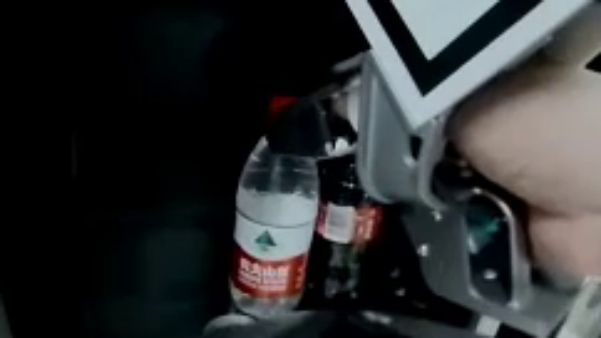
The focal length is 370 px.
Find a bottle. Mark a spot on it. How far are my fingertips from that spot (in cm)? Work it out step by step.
Where the fingertips would meet: pixel (353, 308), depth ≈ 11.0 cm
Bottle: pixel (276, 200), depth ≈ 25.9 cm
Ahead = object depth - fingertip depth = 25.9 - 11.0 = 14.9 cm
Right of the fingertips ≈ -4.4 cm
Down from the fingertips ≈ -0.8 cm
Straight-line distance = √(ahead² + right² + down²) = √(14.9² + (-4.4)² + (-0.8)²) = 15.6 cm
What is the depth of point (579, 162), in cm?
9.6
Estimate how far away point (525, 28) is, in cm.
8.3
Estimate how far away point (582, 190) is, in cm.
9.8
